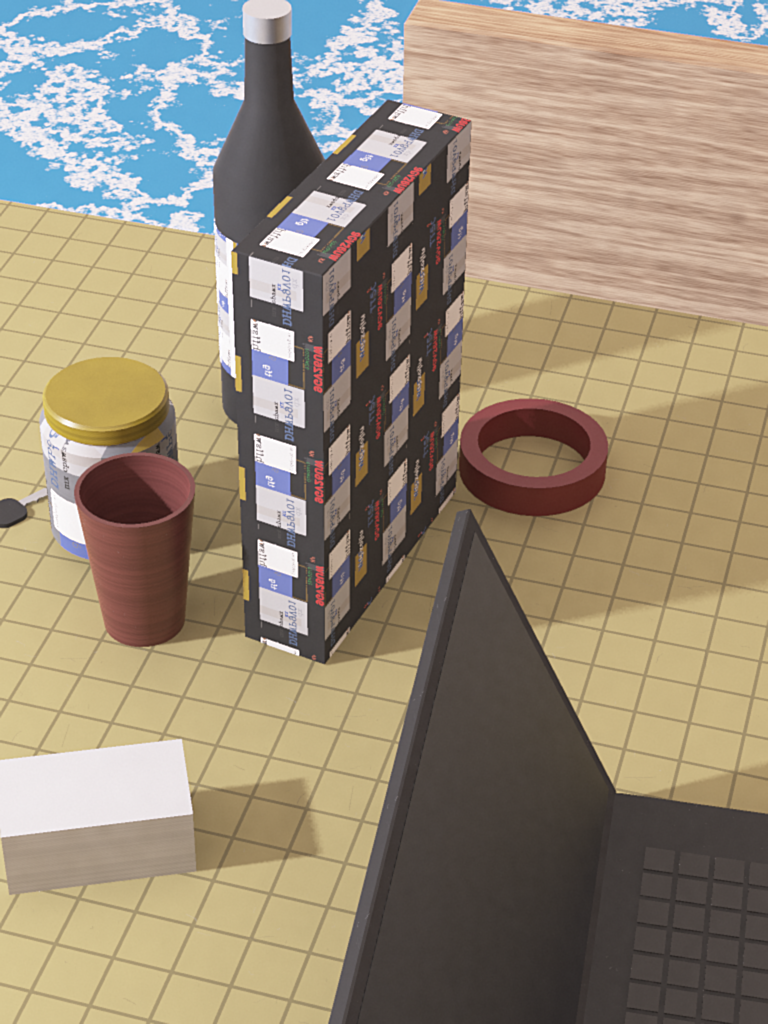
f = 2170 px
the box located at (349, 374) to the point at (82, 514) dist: 0.18 m
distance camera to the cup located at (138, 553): 1.27 m
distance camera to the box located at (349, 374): 1.22 m
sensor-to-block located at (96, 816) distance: 1.16 m
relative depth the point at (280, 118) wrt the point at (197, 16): -2.04 m
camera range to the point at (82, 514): 1.27 m
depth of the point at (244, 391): 1.22 m
